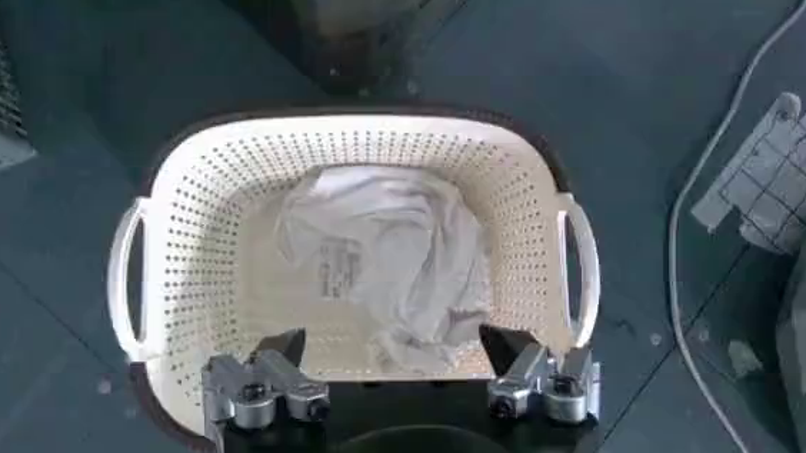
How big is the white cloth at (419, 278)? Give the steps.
Actual span ≈ 24.5 cm
Edges: (324, 170), (473, 339)
Span in pixels = √((473 - 324)² + (339 - 170)²) = 225 px
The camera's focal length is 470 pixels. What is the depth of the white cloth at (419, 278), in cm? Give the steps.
Depth = focal length · actual span / span in pixels = 470 · 24.5 / 225 = 51.2 cm
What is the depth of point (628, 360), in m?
0.560
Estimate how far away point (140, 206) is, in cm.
40.2
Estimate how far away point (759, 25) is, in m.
0.570
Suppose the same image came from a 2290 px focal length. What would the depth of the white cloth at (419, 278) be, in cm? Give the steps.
Depth = focal length · actual span / span in pixels = 2290 · 24.5 / 225 = 249.4 cm
